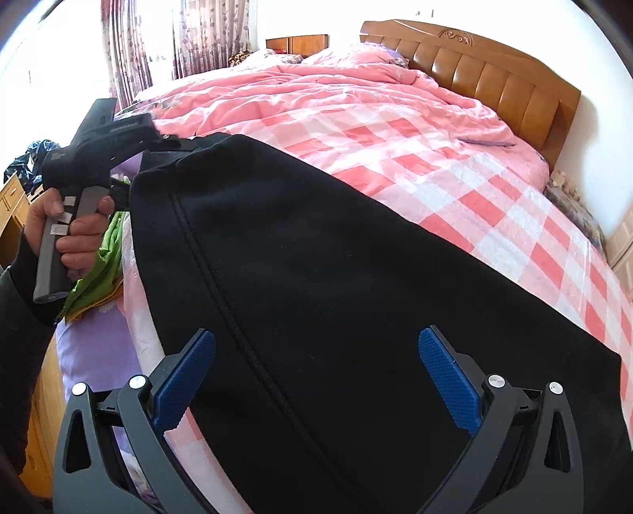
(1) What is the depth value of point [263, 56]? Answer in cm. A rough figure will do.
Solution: 228cm
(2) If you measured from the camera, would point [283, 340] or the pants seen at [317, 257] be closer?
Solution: point [283, 340]
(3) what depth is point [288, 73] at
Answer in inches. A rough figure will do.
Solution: 35in
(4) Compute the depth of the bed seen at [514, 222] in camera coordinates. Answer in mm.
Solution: 233mm
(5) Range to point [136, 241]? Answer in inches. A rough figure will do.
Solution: 7in
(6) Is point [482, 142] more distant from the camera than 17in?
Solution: yep
